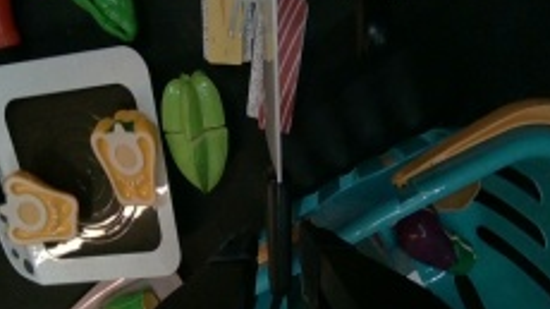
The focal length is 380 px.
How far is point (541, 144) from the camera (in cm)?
18.6
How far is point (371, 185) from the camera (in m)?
0.22
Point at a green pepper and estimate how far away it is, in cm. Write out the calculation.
Position in the image: (192, 113)
Edge pixels: (166, 131), (225, 131)
Apparent size = 225 - 166 = 59 px
Real size ≈ 4.8 cm
Distance = focal length × real size / apparent size = 380 × 4.8 / 59 = 30.9 cm
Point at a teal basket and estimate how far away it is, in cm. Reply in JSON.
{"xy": [515, 226], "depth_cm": 28.5}
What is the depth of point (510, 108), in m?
0.19
